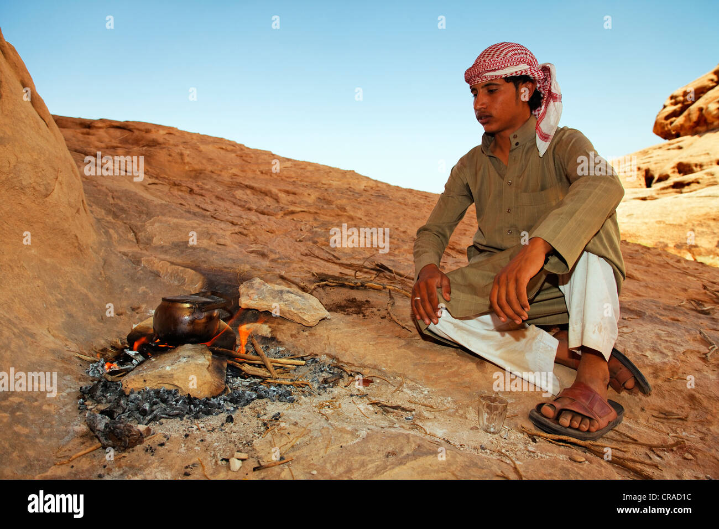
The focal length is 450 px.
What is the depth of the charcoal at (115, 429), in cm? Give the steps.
Endpoints: (85, 418), (145, 436)
Real size: about 25.4 cm
Size in the image = sqrt((145 - 85)^2 + (436 - 418)^2) = 63 px
Distance from the camera = focal length * real size / size in the image = 450 * 25.4 / 63 = 181.4 cm
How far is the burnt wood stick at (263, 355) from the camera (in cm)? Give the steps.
Endpoints: (249, 335), (277, 378)
Real size: about 30.8 cm
Size in the image = sqrt((277 - 249)^2 + (378 - 335)^2) = 51 px
Distance from the camera = focal length * real size / size in the image = 450 * 30.8 / 51 = 271.8 cm
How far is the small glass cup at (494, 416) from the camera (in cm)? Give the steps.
Endpoints: (492, 395), (492, 434)
Real size: about 18.2 cm
Size in the image = 434 - 395 = 39 px
Distance from the camera = focal length * real size / size in the image = 450 * 18.2 / 39 = 210.0 cm
